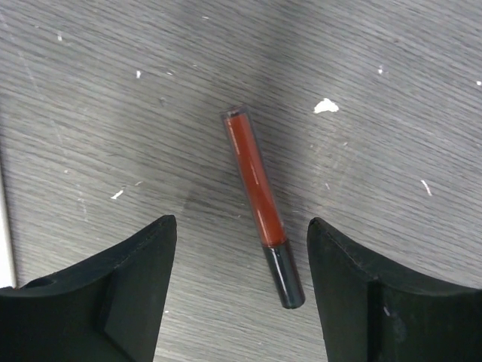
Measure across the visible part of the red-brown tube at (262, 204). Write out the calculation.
Actual size: about 10.4 cm
Opposite edges: (233, 109), (295, 308)
Size in pixels = sqrt((295 - 233)^2 + (308 - 109)^2) = 208 px
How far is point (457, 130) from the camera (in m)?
0.149
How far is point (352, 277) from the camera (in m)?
0.088
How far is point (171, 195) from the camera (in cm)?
15.7
